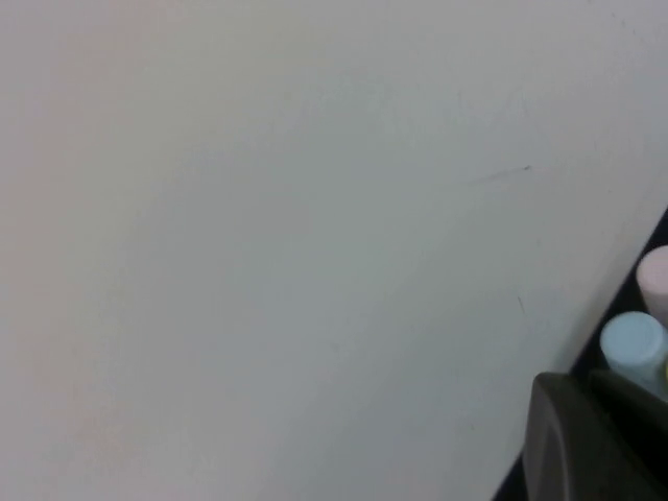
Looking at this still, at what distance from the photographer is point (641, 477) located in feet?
0.27

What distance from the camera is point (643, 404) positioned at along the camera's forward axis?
10.1 cm

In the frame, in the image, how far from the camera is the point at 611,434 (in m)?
0.09

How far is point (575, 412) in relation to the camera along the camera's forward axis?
9.7 cm

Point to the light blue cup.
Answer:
(634,346)
